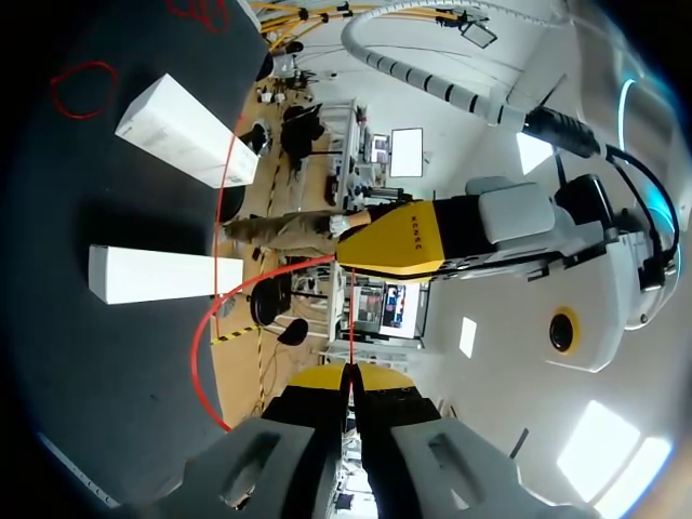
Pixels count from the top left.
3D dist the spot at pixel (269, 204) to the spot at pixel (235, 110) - 1.8 meters
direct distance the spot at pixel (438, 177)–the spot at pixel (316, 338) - 4.5 meters
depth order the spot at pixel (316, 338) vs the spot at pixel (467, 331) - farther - the spot at pixel (316, 338)
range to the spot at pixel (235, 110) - 0.4 meters
